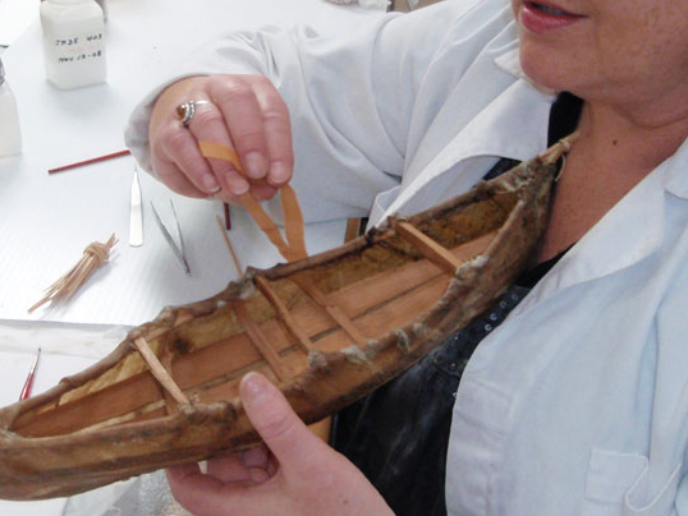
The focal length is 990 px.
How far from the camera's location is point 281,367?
3.72ft

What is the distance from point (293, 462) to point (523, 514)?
0.89 ft

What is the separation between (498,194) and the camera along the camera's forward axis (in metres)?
1.26

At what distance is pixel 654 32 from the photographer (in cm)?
101

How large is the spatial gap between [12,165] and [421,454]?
833 mm

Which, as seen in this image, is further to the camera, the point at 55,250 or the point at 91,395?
the point at 55,250

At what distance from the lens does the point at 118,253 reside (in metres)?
1.42

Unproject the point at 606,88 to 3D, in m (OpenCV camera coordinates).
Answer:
(0.29, -0.19, 1.09)

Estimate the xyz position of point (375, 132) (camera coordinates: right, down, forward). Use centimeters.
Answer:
(5, -20, 158)

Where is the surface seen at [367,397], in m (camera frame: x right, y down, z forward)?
(0.03, 0.18, 1.30)

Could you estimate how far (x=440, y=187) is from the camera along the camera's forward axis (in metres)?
1.38

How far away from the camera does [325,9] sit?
216 centimetres

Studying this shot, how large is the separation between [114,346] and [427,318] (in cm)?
42

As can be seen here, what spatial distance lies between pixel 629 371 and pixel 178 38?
135 centimetres

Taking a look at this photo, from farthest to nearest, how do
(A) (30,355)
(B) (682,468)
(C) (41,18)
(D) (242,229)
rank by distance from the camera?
(C) (41,18), (D) (242,229), (A) (30,355), (B) (682,468)

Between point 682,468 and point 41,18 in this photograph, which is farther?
point 41,18

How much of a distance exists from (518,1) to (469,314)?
0.36m

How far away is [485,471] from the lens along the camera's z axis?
108 cm

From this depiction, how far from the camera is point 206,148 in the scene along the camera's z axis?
1323 mm

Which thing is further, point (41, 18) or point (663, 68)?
point (41, 18)

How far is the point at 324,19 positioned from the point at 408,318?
107cm

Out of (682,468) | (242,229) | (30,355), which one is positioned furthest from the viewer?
(242,229)

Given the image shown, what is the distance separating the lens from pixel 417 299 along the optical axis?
123 cm
